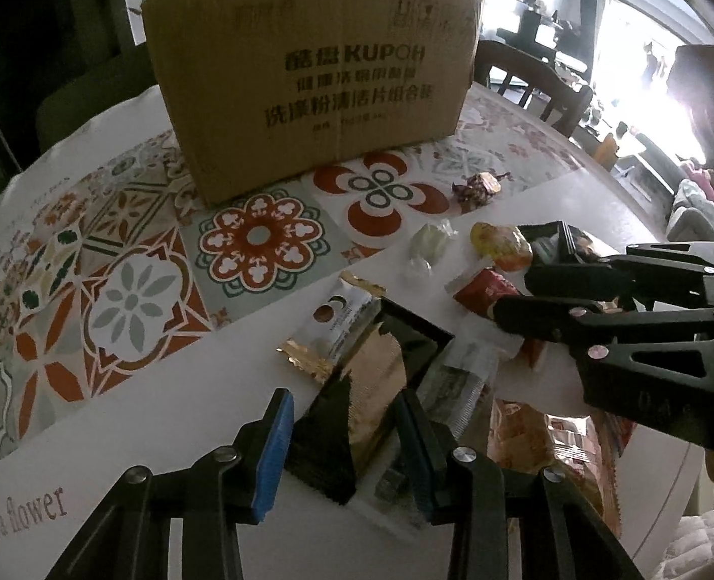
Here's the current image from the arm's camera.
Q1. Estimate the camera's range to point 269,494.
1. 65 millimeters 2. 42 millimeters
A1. 1. 65 millimeters

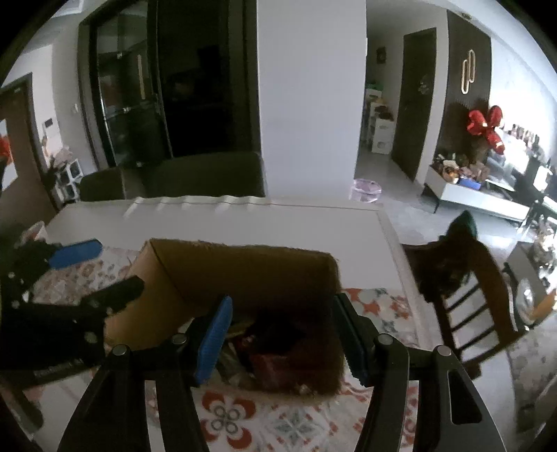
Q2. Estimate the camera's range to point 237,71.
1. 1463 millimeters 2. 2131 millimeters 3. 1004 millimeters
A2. 3. 1004 millimeters

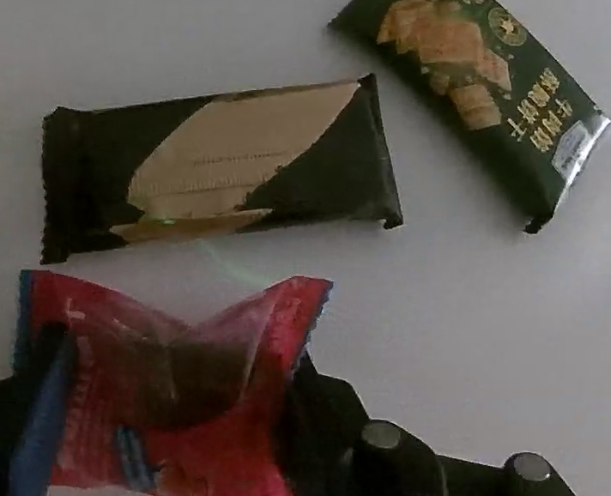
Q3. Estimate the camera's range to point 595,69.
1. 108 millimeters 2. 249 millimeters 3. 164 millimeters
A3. 3. 164 millimeters

